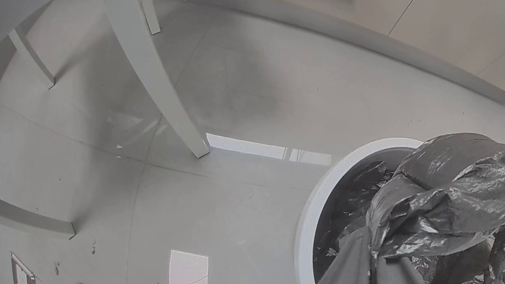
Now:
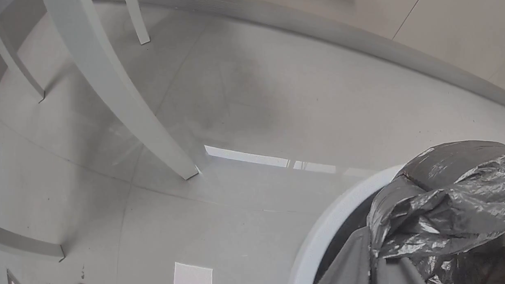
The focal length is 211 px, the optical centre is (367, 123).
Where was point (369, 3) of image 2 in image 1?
[367, 2]
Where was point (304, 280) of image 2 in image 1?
[311, 218]
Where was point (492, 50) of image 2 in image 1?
[481, 48]
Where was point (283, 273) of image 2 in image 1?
[284, 243]
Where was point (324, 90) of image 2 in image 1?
[323, 81]
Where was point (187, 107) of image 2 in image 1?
[198, 94]
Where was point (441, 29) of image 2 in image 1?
[434, 28]
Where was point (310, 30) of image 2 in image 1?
[312, 25]
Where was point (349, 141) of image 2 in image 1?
[346, 128]
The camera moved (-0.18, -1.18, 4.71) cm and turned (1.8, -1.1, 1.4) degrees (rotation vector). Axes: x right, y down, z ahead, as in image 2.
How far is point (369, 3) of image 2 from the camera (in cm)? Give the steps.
In image 1: (367, 2)
Lens distortion: too large to triangulate
Estimated depth ≈ 43.2 cm
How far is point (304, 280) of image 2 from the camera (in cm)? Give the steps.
In image 1: (311, 218)
Lens distortion: too large to triangulate
Estimated depth ≈ 10.2 cm
